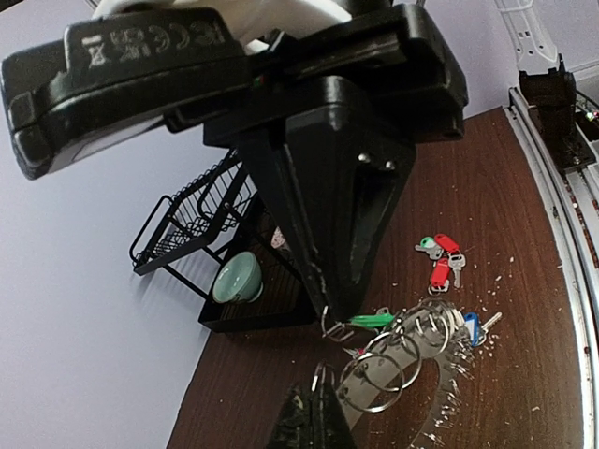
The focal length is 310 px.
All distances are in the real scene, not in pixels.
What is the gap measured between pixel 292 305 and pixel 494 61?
67.0cm

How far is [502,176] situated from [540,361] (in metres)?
0.312

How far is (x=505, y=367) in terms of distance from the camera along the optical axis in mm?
284

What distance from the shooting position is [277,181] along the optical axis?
0.107 metres

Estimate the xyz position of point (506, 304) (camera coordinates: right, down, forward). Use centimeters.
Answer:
(24.3, 8.6, 32.9)

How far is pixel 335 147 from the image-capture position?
8.9 cm

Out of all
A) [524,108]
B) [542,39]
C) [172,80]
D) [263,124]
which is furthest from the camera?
[524,108]

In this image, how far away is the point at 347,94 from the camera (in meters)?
0.086

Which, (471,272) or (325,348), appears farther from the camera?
(325,348)

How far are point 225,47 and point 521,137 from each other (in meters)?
0.596

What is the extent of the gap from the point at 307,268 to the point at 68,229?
0.611m

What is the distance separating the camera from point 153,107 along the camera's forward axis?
0.050 m

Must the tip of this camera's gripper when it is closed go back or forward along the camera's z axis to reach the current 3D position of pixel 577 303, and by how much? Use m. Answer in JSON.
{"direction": "forward", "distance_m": 0.173}

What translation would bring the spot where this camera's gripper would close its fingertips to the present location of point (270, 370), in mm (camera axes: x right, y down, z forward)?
(-66, 182, 410)

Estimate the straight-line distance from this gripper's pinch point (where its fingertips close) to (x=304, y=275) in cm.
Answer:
4.5

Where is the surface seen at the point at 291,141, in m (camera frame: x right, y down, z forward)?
(-0.005, -0.029, 0.096)

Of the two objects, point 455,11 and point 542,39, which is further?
point 455,11

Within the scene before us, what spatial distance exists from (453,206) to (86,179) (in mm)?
717

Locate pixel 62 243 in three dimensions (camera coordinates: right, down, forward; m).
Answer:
(-0.481, 0.018, 0.485)

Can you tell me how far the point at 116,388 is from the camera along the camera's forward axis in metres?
0.494

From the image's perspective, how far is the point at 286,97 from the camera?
9.4 cm

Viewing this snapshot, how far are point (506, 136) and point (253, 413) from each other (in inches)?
26.50

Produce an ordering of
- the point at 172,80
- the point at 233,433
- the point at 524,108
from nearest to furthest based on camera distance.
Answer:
the point at 172,80
the point at 233,433
the point at 524,108

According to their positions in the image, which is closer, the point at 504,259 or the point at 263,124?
the point at 263,124

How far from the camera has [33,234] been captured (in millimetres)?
439

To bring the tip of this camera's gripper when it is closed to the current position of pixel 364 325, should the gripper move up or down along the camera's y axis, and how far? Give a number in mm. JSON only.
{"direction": "down", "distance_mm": 81}

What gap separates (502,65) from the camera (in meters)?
0.534
